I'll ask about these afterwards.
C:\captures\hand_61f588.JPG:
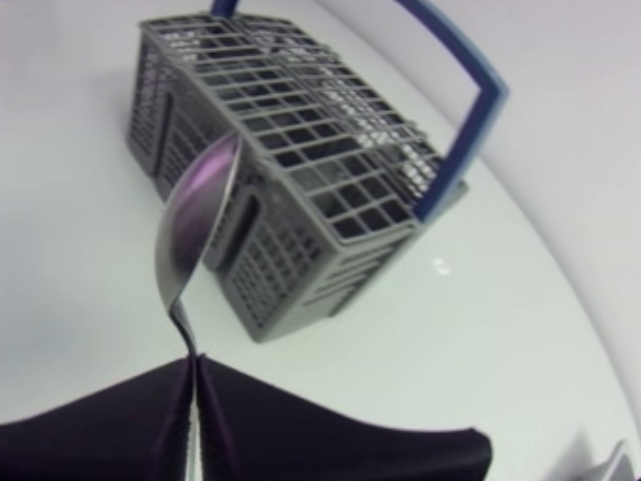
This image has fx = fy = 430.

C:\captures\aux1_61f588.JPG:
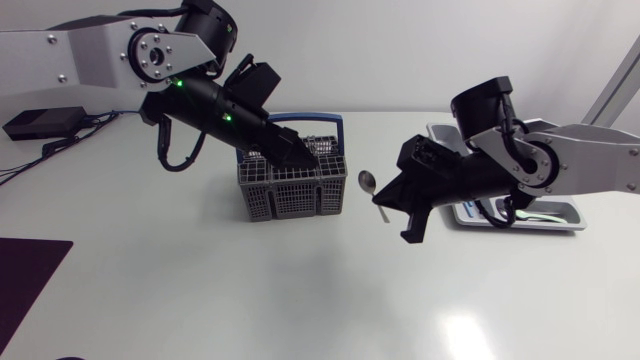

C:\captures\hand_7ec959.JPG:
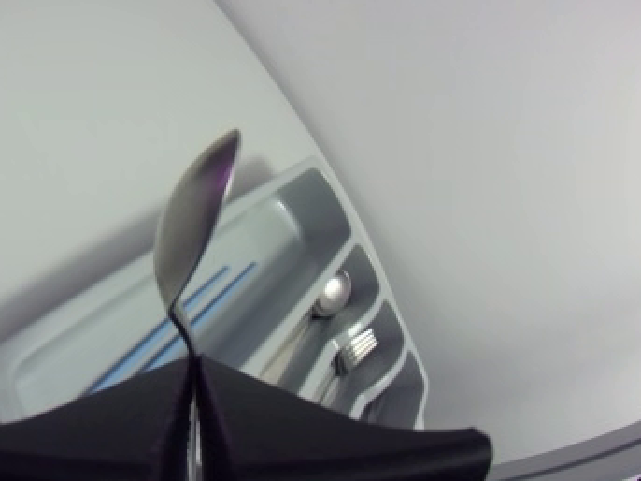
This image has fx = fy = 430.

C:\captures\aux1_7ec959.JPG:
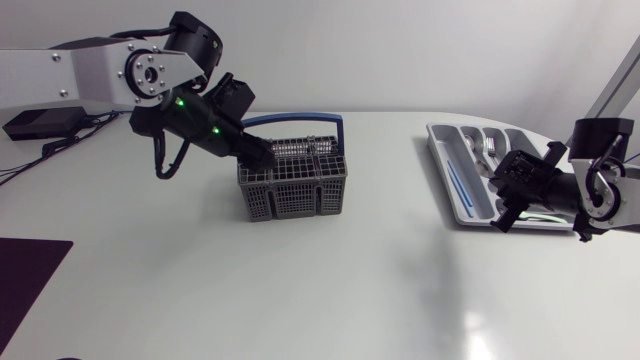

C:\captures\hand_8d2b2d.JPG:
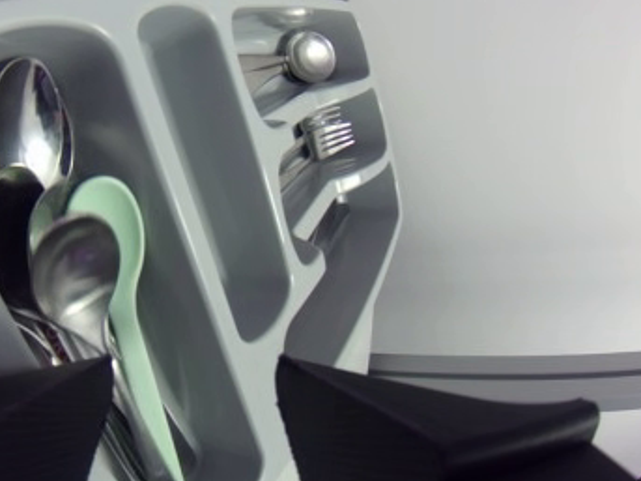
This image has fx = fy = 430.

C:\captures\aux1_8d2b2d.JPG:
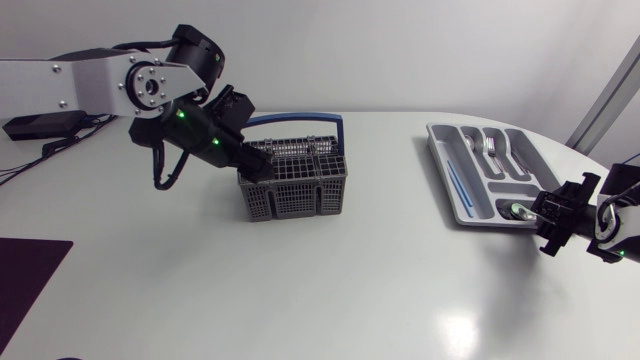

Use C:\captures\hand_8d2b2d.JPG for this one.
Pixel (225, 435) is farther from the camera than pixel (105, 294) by 47 mm.
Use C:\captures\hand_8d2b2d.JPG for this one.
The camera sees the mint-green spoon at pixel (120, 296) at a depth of 118 mm.
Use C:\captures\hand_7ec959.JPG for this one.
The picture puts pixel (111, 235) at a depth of 244 mm.
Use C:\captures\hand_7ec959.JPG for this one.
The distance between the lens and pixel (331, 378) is 399 mm.
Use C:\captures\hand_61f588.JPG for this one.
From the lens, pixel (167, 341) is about 252 mm away.
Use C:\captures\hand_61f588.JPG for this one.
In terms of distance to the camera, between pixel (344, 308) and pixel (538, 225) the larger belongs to pixel (538, 225).
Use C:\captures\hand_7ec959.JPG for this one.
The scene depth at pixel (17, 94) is 214 mm.
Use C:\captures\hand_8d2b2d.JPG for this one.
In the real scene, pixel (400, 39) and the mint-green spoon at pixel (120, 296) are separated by 525 mm, point to point.
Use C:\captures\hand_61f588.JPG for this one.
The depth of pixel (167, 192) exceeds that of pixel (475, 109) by 115 mm.
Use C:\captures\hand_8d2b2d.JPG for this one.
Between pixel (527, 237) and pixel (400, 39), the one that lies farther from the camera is pixel (527, 237).
